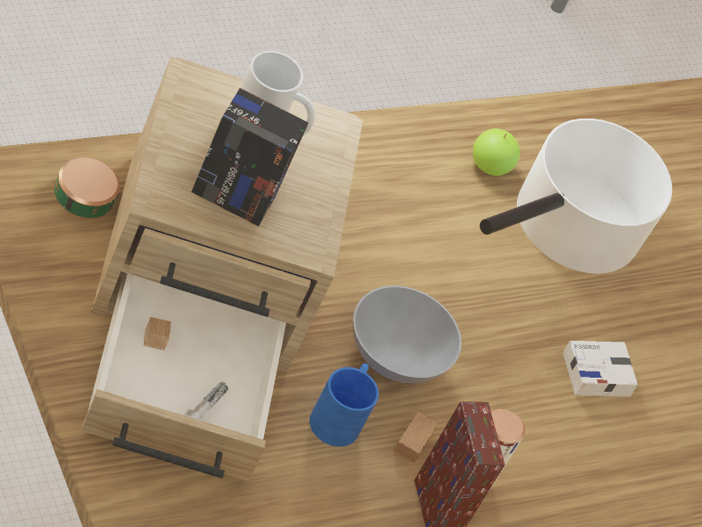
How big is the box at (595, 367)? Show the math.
Actual size ≈ 9.3 cm
Edges: (566, 367), (632, 369)
Apparent size = √((632 − 566)² + (369 − 367)²) = 66 px
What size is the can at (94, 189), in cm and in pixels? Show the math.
Actual size ≈ 8.4 cm
Edges: (57, 177), (116, 197)
Apparent size = √((116 − 57)² + (197 − 177)²) = 62 px
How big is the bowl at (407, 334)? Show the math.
Actual size ≈ 14.5 cm
Edges: (354, 334), (460, 334)
Apparent size = 460 − 354 = 106 px
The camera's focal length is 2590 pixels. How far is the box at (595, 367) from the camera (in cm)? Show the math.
Depth = focal length × actual size / apparent size = 2590 × 9.3 / 66 = 365.0 cm
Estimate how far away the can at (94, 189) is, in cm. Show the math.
Depth = focal length × actual size / apparent size = 2590 × 8.4 / 62 = 350.9 cm
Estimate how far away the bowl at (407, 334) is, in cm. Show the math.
Depth = focal length × actual size / apparent size = 2590 × 14.5 / 106 = 354.3 cm
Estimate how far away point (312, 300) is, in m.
3.340
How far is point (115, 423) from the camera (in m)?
3.251
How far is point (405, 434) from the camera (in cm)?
342.6
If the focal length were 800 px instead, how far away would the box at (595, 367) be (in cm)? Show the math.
Depth = focal length × actual size / apparent size = 800 × 9.3 / 66 = 112.7 cm
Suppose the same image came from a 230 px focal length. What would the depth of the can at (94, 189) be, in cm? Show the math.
Depth = focal length × actual size / apparent size = 230 × 8.4 / 62 = 31.2 cm
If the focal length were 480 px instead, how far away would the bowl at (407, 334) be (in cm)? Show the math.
Depth = focal length × actual size / apparent size = 480 × 14.5 / 106 = 65.7 cm
